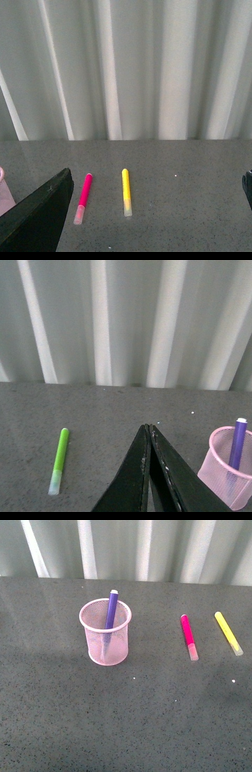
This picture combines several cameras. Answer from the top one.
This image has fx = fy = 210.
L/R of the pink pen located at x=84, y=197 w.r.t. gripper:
left
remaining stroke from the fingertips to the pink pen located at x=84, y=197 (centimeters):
23.7
